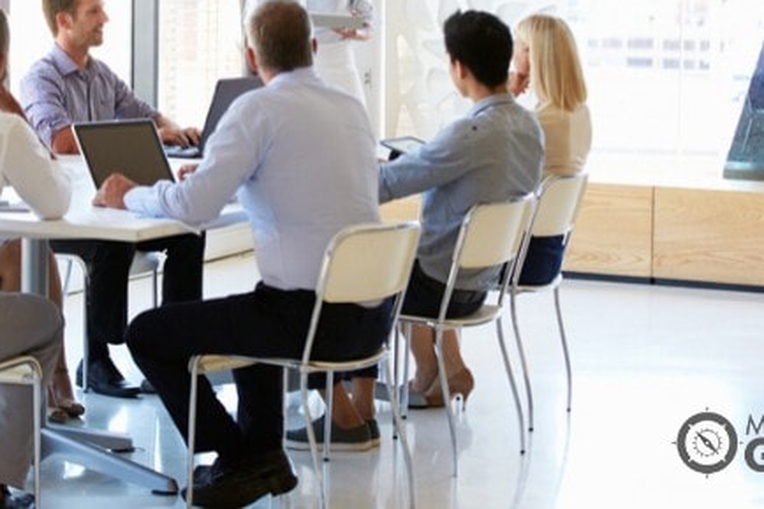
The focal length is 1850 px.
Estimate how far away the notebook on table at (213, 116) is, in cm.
584.0
